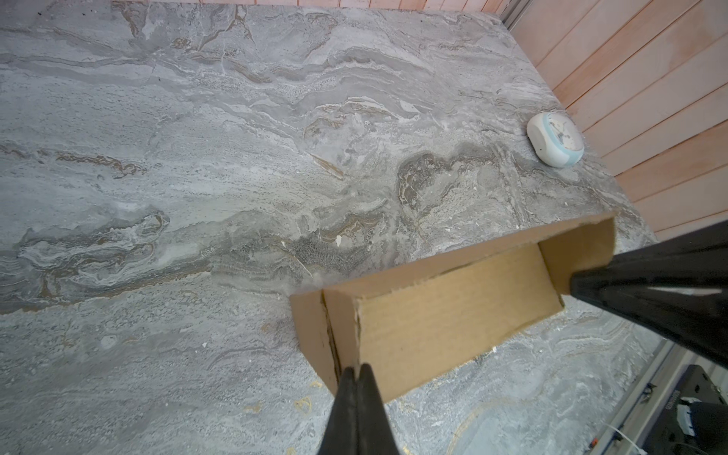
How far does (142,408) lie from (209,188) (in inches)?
7.47

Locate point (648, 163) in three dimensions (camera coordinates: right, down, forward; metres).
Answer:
(0.614, -0.140, 0.535)

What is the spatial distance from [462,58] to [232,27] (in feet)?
1.39

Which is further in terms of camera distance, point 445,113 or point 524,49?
point 524,49

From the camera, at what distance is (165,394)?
20.7 centimetres

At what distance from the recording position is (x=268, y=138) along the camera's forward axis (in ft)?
1.04

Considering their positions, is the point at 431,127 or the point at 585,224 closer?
the point at 585,224

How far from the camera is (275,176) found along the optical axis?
0.991ft

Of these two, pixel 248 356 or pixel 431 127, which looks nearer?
pixel 248 356

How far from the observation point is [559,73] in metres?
0.61

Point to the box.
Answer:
(444,315)

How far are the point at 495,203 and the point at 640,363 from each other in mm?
301

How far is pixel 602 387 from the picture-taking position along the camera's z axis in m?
0.34

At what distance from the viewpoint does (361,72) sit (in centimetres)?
40.9

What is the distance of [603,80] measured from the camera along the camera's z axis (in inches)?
21.89

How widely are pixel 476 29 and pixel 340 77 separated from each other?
406mm

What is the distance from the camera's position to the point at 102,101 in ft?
0.89

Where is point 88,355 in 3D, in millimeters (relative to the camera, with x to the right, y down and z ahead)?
(-212, 89, 201)
